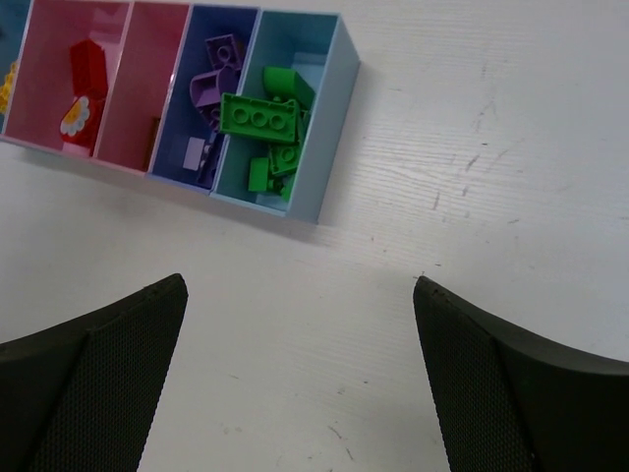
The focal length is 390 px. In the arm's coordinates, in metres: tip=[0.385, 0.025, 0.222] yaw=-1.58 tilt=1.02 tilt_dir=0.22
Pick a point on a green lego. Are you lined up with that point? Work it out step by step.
Green lego: pixel (262, 120)
Going straight down, the gripper lands at: (389, 281)
Gap right in the picture ≈ -0.096 m
Gap up in the picture ≈ 0.138 m
Picture right, in the arm's axes = (cos(yaw), sin(yaw)) = (cos(-1.58), sin(-1.58)) = (-0.009, -1.000)
Picture up, in the arm's axes = (-sin(yaw), cos(yaw)) = (1.000, -0.009)
Move = gap right × picture right + gap up × picture up = -0.096 × (-0.009, -1.000) + 0.138 × (1.000, -0.009) = (0.139, 0.095) m
Target = tip + move = (0.385, 0.025) + (0.139, 0.095) = (0.524, 0.120) m
Distance to move = √(0.139² + 0.095²) = 0.168 m
Lined up (within 0.02 m)? 0.168 ≥ 0.02, so no
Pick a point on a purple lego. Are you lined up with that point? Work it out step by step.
Purple lego: pixel (226, 51)
Going straight down, the gripper lands at: (389, 281)
Gap right in the picture ≈ -0.152 m
Gap up in the picture ≈ 0.226 m
Picture right, in the arm's axes = (cos(yaw), sin(yaw)) = (cos(-1.58), sin(-1.58)) = (-0.009, -1.000)
Picture up, in the arm's axes = (-sin(yaw), cos(yaw)) = (1.000, -0.009)
Move = gap right × picture right + gap up × picture up = -0.152 × (-0.009, -1.000) + 0.226 × (1.000, -0.009) = (0.227, 0.150) m
Target = tip + move = (0.385, 0.025) + (0.227, 0.150) = (0.612, 0.175) m
Distance to move = √(0.227² + 0.150²) = 0.272 m
Lined up (within 0.02 m)? 0.272 ≥ 0.02, so no
